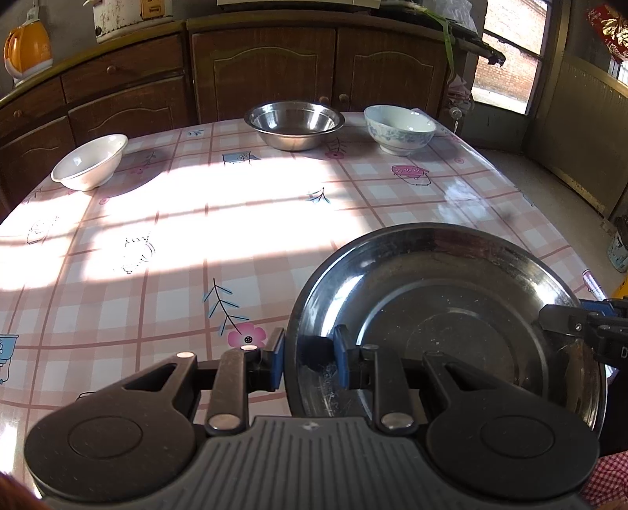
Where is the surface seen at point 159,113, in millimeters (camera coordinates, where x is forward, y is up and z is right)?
(647, 426, -421)

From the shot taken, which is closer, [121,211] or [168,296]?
[168,296]

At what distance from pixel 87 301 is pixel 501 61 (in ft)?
3.924

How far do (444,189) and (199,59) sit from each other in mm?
661

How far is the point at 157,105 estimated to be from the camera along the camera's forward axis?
2.056 ft

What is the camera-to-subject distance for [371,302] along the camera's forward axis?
0.629 feet

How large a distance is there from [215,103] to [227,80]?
7.3cm

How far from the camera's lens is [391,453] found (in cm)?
5.0

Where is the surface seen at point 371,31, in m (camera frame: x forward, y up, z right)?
(0.595, 0.649, 0.163)

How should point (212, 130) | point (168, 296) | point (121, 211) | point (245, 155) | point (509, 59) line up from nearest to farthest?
point (168, 296), point (121, 211), point (245, 155), point (212, 130), point (509, 59)

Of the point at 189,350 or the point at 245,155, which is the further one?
the point at 245,155

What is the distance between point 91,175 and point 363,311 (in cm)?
44.1

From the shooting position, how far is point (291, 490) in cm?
4.1

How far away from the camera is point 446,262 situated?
0.679 ft

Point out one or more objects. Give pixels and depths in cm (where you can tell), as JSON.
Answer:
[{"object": "white bowl", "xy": [90, 161], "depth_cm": 40.3}, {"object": "blue-patterned bowl", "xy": [400, 128]}, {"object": "wide steel plate", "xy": [443, 321], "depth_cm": 18.4}, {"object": "steel bowl", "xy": [294, 123], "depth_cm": 49.7}]

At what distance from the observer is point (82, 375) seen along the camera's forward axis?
193 millimetres

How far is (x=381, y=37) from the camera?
61.3cm

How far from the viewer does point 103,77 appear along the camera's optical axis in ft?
1.645
